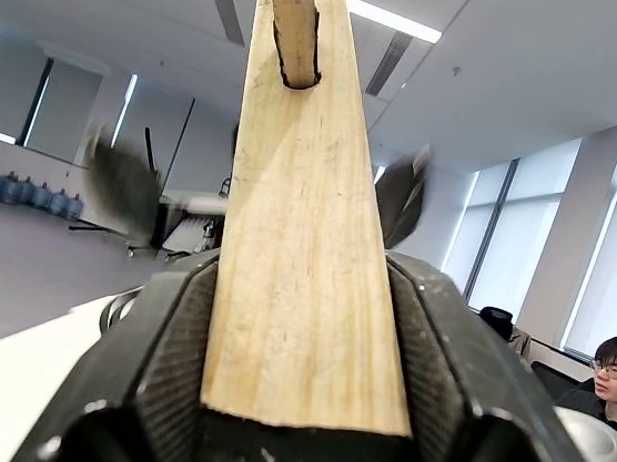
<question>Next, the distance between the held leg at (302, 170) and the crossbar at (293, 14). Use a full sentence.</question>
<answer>Measured point to point, the held leg at (302, 170) and the crossbar at (293, 14) are 4.0 cm apart.</answer>
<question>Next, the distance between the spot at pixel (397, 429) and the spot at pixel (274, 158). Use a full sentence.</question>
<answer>Measured point to point, the spot at pixel (397, 429) and the spot at pixel (274, 158) are 7.0 cm apart.</answer>
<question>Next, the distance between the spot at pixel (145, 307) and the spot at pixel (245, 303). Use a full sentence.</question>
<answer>Measured point to point, the spot at pixel (145, 307) and the spot at pixel (245, 303) are 2.0 cm apart.</answer>
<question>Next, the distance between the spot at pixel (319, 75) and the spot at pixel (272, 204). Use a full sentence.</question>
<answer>Measured point to point, the spot at pixel (319, 75) and the spot at pixel (272, 204) are 4.7 cm apart.</answer>
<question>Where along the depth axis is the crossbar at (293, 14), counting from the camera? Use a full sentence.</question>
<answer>The camera depth at the crossbar at (293, 14) is 9.0 cm.</answer>
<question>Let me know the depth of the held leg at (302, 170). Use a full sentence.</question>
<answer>The camera's distance to the held leg at (302, 170) comes out to 9.0 cm.</answer>
